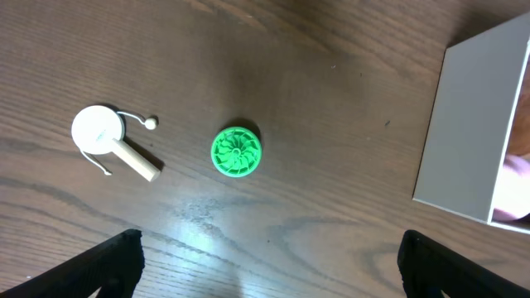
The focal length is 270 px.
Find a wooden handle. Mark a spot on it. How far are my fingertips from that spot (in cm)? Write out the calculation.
Where the fingertips would meet: pixel (263, 244), depth ≈ 9.5 cm
Wooden handle: pixel (122, 149), depth ≈ 27.5 cm
Ahead = object depth - fingertip depth = 27.5 - 9.5 = 18.0 cm
Right of the fingertips ≈ -14.8 cm
Down from the fingertips ≈ -3.4 cm
Straight-line distance = sqrt(ahead^2 + right^2 + down^2) = sqrt(18.0^2 + (-14.8)^2 + (-3.4)^2) = 23.5 cm
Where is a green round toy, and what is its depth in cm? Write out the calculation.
Location: (236, 146)
Edges: (211, 151), (261, 151)
Span in pixels = 261 - 211 = 50 px
Physical span ≈ 5.1 cm
Distance from the camera = focal length * physical span / span in pixels = 270 * 5.1 / 50 = 27.5 cm
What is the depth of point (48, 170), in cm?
28.2
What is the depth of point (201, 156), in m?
0.297
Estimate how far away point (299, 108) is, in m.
0.306
